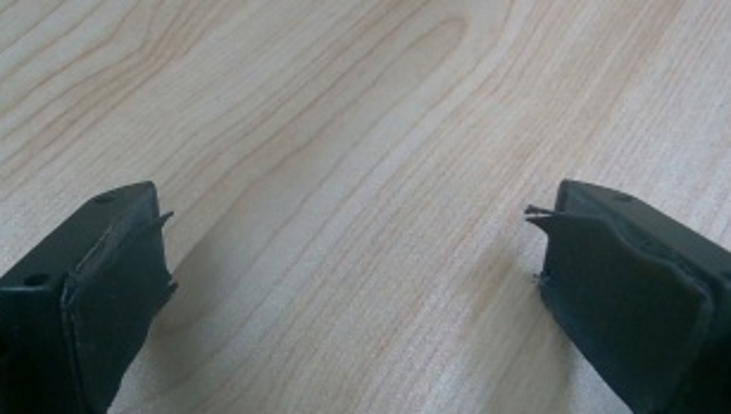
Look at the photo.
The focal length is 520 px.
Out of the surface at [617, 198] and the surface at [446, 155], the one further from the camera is the surface at [446, 155].
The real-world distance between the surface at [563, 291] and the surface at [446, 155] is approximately 0.042 meters.
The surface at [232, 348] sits 0.100 meters from the camera.
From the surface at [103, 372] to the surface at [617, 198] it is 0.082 meters.
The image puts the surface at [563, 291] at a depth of 0.097 meters.
